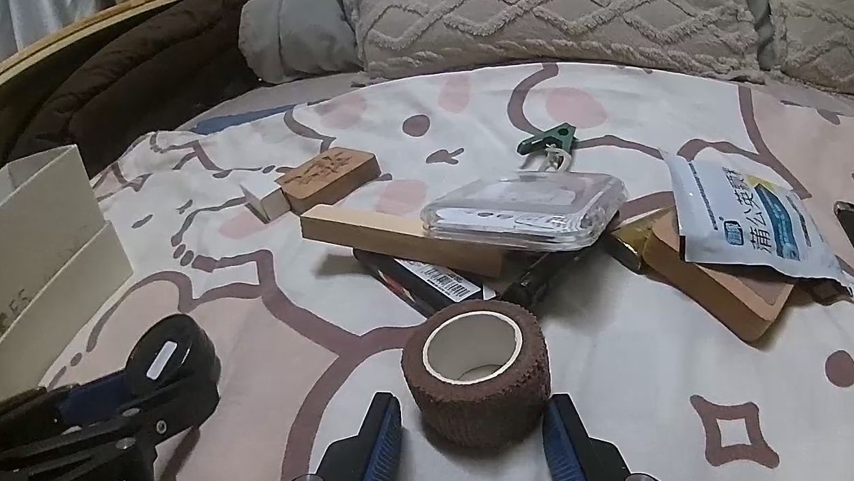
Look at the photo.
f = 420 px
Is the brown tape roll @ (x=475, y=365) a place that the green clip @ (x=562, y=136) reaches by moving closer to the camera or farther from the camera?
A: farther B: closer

B

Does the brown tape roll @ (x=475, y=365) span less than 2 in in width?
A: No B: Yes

B

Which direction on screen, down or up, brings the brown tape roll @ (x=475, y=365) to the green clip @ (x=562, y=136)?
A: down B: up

B

